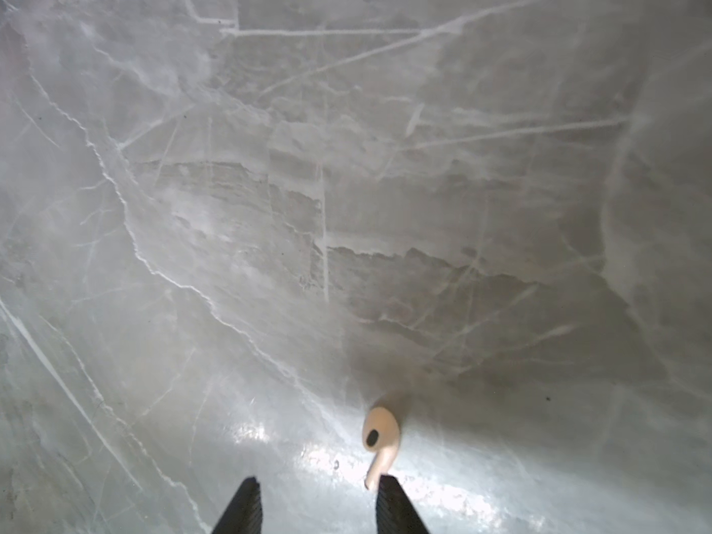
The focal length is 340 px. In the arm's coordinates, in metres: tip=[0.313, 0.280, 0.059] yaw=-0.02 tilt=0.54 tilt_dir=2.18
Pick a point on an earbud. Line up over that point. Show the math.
Earbud: at (380, 432)
Spot straight below the gripper: (352, 431)
Offset right in the picture: about 0.012 m
Offset up in the picture: about 0.003 m
Picture right, in the arm's axes = (cos(yaw), sin(yaw)) = (cos(-0.02), sin(-0.02)) = (1.000, -0.020)
Picture up, in the arm's axes = (-sin(yaw), cos(yaw)) = (0.020, 1.000)
Move = offset right * picture right + offset up * picture up = 0.012 * (1.000, -0.020) + 0.003 * (0.020, 1.000) = (0.012, 0.003) m
New position = tip + move = (0.313, 0.280) + (0.012, 0.003) = (0.325, 0.283) m
Length of the move = sqrt(0.012^2 + 0.003^2) = 0.012 m
Lined up to begin with (within 0.02 m)? 0.012 < 0.02, so yes
